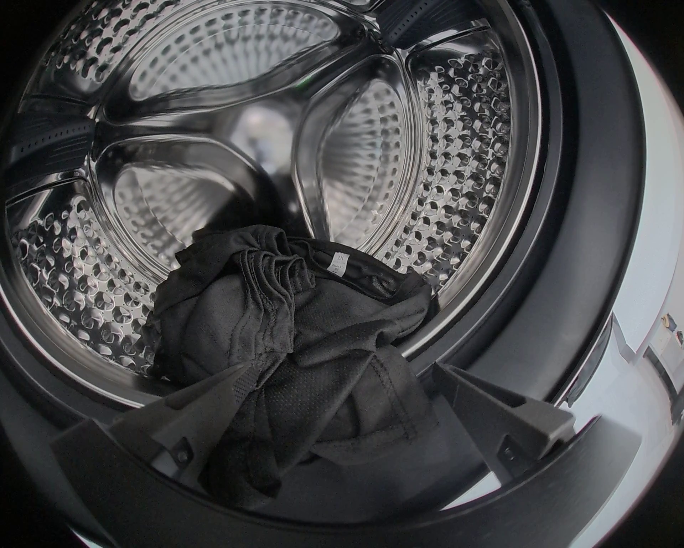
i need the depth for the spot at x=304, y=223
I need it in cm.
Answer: roughly 24.0 cm
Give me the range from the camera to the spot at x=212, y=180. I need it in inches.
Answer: roughly 7.2 in
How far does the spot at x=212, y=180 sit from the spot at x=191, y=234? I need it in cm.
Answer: roughly 8.2 cm
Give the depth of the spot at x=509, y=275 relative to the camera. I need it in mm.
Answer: roughly 88 mm
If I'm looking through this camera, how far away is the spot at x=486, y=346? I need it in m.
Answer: roughly 0.085 m
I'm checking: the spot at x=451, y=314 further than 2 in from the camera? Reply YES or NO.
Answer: YES
